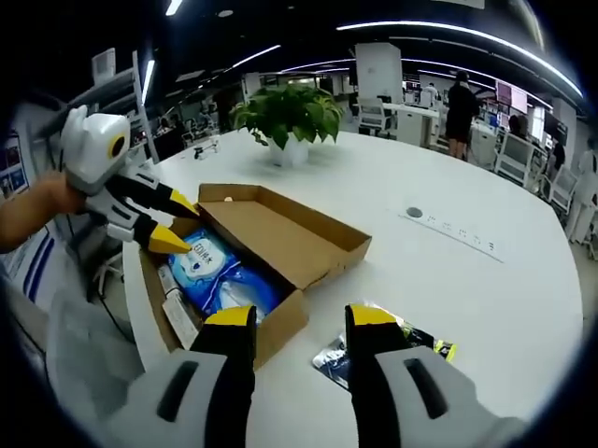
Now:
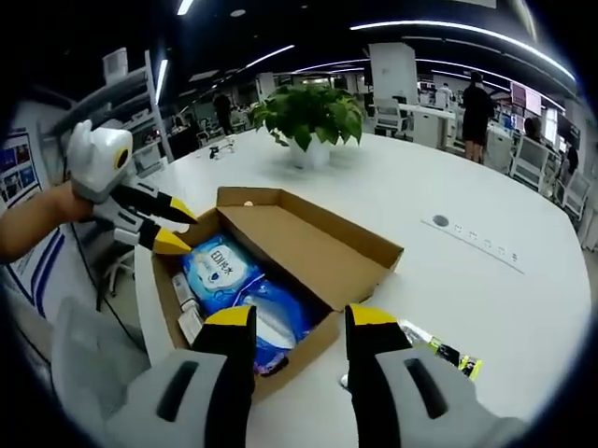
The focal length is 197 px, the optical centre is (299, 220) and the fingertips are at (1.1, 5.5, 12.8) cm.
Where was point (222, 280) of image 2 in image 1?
[203, 269]
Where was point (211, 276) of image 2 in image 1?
[193, 266]
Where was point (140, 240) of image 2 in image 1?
[134, 236]
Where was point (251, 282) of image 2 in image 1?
[228, 269]
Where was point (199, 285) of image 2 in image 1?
[182, 274]
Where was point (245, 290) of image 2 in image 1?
[222, 276]
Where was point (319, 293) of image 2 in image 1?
[287, 276]
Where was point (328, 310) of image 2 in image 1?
[293, 289]
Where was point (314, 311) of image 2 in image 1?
[282, 291]
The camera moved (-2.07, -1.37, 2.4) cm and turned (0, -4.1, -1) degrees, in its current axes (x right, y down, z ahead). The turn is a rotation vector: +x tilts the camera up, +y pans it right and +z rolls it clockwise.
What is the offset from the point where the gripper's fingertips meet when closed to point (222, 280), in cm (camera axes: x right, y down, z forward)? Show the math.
Same point in image 1: (203, 269)
Lens distortion: noticeable, but triangulation still works here
With the camera's turn undone = (203, 269) rotated by (0, 4.1, 1) degrees = (219, 266)
Disparity in y = 266 - 280 = -14 px
Pixels from centre = 266 - 220 = 46 px
Depth = (focal length * move down - pixels from centre * move ahead) / disparity = (197 * (-1.37) - 46 * 2.4) / (-14) = (-269.89 - 110.4) / (-14) = -380.29 / (-14) = 27.2 cm
Right of the camera ~ -11.6 cm
Down from the camera ~ 9.0 cm
Offset = (right, down, depth) - fingertips = (-11.6, 9.0, 27.2) - (1.1, 5.5, 12.8) = (-12.7, 3.5, 14.4) cm
Would the fingertips close on that exact spot? no
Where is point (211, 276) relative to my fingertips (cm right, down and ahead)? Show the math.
Same point in image 1: (193, 266)
Lens distortion: noticeable, but triangulation still works here
With the camera's turn undone = (193, 266) rotated by (0, 4.1, 1) degrees = (210, 263)
Disparity in y = 263 - 276 = -13 px
Pixels from centre = 263 - 220 = 43 px
Depth = (focal length * move down - pixels from centre * move ahead) / disparity = (197 * (-1.37) - 43 * 2.4) / (-13) = (-269.89 - 103.2) / (-13) = -373.09 / (-13) = 28.7 cm
Right of the camera ~ -14.2 cm
Down from the camera ~ 9.1 cm
Offset = (right, down, depth) - fingertips = (-14.2, 9.1, 28.7) - (1.1, 5.5, 12.8) = (-15.3, 3.6, 15.9) cm
Would the fingertips close on that exact spot? no
